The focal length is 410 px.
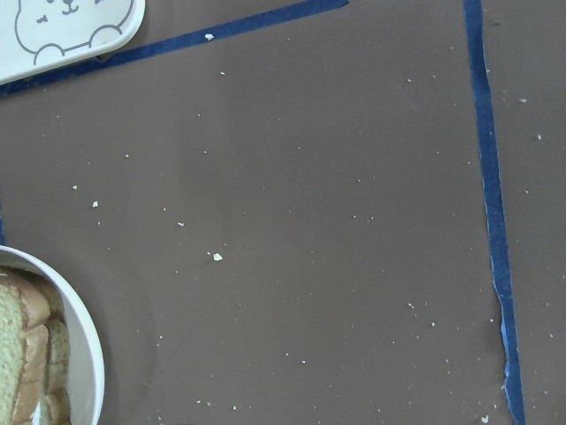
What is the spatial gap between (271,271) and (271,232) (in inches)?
1.10

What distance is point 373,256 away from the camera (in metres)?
0.271

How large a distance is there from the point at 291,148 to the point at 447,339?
16.2cm

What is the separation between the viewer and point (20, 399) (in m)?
0.306

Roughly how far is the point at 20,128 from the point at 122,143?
0.103 meters

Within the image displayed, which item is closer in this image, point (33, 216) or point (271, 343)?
point (271, 343)

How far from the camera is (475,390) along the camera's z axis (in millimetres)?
258

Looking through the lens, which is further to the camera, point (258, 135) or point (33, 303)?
point (33, 303)

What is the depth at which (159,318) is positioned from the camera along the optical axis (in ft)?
1.053

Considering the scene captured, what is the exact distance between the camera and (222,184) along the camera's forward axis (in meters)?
0.299

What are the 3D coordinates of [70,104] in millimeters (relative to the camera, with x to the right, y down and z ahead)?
(-174, -86, 332)

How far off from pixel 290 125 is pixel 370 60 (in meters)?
0.066

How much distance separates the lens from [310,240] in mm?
283

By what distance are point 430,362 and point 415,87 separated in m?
0.177

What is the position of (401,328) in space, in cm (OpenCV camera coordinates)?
(7.7, 7.7, 26.9)

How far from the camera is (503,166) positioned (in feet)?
0.808

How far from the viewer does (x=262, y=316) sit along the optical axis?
297mm

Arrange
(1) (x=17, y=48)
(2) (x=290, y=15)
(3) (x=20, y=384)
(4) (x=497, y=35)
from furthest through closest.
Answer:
(1) (x=17, y=48) → (3) (x=20, y=384) → (2) (x=290, y=15) → (4) (x=497, y=35)

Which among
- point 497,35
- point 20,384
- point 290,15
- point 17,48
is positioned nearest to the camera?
point 497,35

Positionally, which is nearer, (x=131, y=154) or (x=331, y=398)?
(x=331, y=398)

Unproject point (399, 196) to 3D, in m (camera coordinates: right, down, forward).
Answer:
(0.074, -0.010, 0.265)

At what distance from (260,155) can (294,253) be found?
73mm

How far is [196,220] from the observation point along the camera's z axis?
1.005ft
